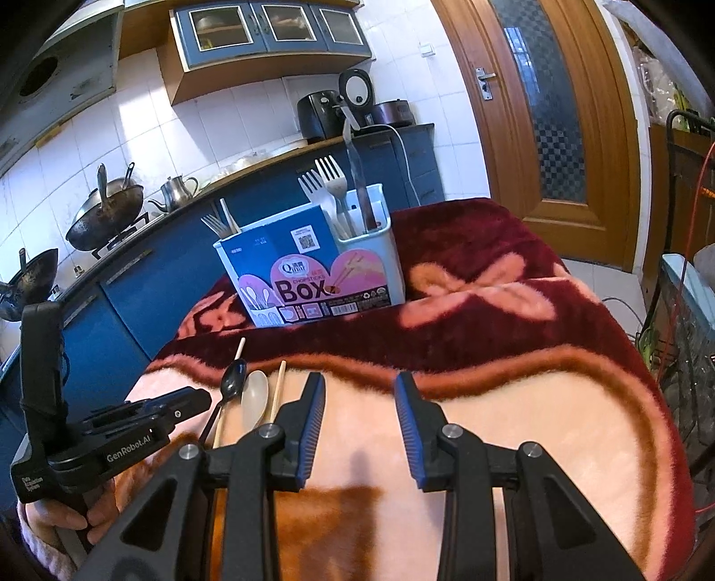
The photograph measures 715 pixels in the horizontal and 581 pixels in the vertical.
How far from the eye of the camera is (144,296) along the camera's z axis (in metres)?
0.545

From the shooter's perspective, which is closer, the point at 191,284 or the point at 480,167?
the point at 191,284

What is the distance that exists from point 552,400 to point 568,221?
141.5cm

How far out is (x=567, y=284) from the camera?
205 mm

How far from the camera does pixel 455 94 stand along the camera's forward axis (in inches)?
40.59

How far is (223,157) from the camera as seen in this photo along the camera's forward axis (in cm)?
102.0

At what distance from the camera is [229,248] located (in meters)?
0.257

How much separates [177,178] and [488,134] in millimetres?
1447

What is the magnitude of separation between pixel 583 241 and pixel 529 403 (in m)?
1.441

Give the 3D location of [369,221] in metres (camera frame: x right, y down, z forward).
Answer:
(0.010, -0.078, 0.234)

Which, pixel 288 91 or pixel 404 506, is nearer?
pixel 404 506

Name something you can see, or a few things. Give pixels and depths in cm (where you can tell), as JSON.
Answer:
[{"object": "spoons", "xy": [235, 380], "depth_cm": 22.0}, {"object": "wooden door", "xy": [549, 111], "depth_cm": 77.7}, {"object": "wire rack", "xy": [688, 313]}]

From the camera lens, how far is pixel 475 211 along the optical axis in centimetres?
41.0

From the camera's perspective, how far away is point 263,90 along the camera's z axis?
102.9 centimetres

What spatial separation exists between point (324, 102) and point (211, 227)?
3.583 ft

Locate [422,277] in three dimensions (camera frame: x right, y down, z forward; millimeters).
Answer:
(75, -38, 313)

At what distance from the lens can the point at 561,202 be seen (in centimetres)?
101.9

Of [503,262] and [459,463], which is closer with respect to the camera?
[459,463]
